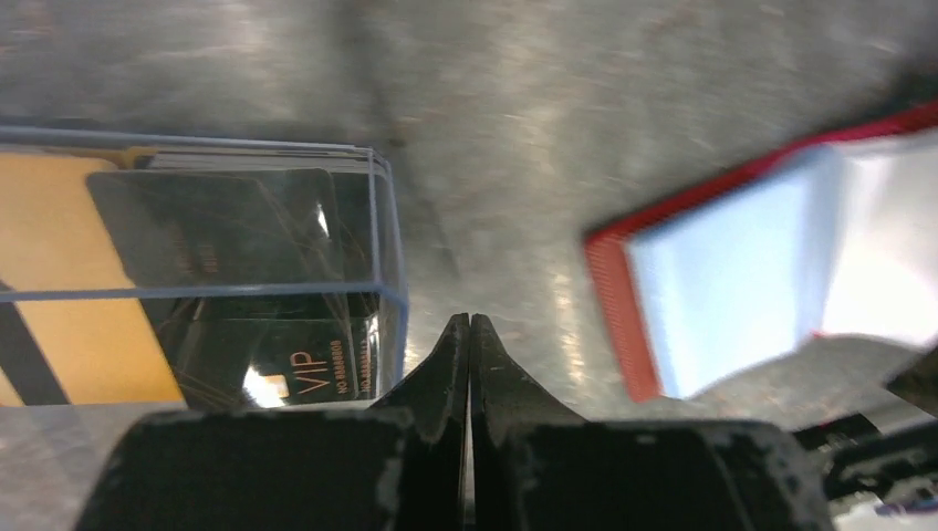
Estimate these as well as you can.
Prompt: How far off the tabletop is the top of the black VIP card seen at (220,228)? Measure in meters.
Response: 0.022

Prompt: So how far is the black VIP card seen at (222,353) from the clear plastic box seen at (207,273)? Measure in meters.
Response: 0.027

